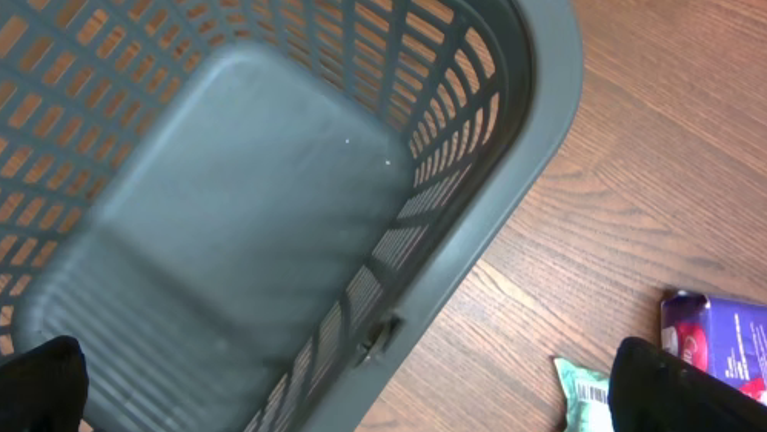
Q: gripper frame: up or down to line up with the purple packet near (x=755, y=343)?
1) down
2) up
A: 1
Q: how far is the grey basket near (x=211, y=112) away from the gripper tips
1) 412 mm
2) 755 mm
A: 1
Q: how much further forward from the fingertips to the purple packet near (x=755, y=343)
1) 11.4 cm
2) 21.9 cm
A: 2
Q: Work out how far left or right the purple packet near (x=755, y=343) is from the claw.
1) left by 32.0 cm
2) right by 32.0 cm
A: 2
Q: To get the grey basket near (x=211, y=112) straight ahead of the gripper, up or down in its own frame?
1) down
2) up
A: 1
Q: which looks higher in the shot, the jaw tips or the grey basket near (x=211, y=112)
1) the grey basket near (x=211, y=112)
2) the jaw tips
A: 1
